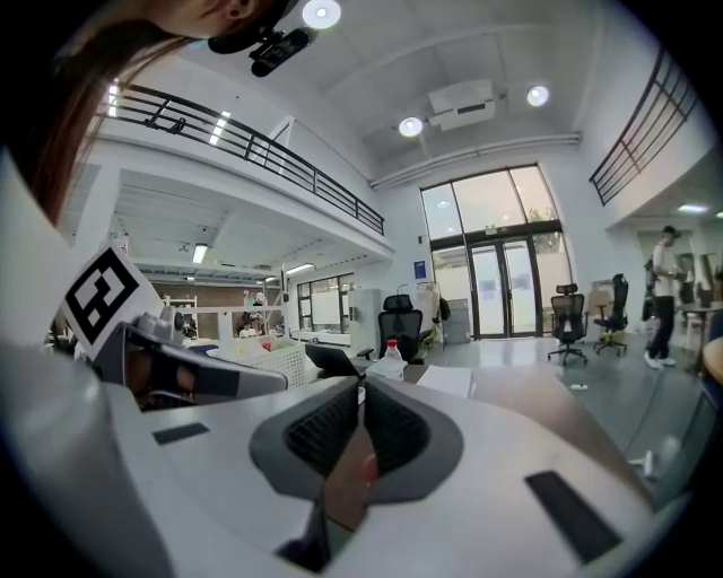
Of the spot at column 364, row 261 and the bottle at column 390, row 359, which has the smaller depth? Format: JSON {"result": "bottle at column 390, row 359"}
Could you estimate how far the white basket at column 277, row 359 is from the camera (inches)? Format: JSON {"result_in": 21.9}
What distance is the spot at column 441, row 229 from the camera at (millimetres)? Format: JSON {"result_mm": 4081}
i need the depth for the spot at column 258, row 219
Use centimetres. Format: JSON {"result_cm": 201.2}
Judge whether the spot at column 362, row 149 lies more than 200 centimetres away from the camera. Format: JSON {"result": true}
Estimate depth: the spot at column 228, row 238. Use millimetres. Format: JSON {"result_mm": 2634}
